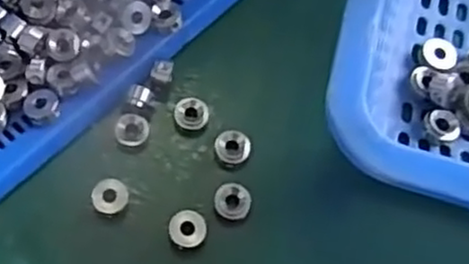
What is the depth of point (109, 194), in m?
0.383
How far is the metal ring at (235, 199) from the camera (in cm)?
38.5
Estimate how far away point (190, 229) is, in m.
0.374
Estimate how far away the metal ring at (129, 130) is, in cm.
41.5
